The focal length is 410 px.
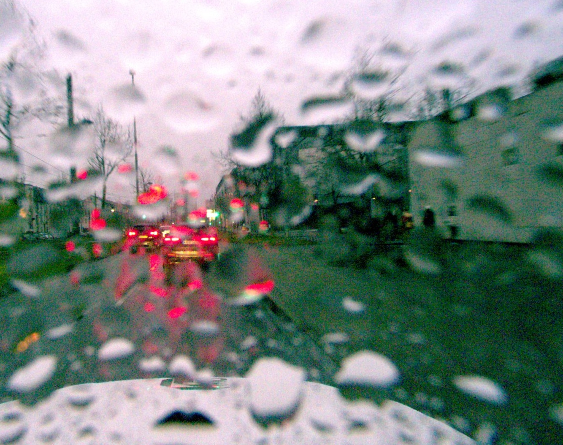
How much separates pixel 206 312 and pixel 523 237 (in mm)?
12634

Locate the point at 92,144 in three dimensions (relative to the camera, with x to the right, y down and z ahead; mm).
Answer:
(-12299, -4989, 24405)

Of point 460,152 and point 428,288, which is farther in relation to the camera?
point 460,152

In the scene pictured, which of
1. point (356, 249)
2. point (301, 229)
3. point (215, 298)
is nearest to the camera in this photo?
point (215, 298)

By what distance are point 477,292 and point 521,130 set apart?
11.8 m

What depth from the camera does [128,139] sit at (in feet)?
79.7

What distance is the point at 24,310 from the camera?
6.47m

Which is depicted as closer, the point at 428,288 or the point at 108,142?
the point at 428,288

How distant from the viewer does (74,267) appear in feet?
44.0

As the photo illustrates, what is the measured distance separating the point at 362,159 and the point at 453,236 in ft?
47.6

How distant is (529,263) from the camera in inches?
480

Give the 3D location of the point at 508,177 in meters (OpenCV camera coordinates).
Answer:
(8.50, -1.75, 18.64)

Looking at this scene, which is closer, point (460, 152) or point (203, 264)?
point (203, 264)

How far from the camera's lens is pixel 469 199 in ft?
68.2

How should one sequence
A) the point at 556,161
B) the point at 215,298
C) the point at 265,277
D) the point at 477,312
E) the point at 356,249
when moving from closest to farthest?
the point at 477,312
the point at 265,277
the point at 215,298
the point at 356,249
the point at 556,161

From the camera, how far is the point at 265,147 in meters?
31.6

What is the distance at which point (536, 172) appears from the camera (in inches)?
683

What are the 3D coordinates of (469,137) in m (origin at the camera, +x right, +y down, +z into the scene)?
(7.89, -3.74, 20.62)

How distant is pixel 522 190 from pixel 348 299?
42.1 ft

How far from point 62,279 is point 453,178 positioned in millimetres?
18344

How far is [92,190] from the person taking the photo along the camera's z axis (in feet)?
199

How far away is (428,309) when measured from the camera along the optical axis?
697 centimetres

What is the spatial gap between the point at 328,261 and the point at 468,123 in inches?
412
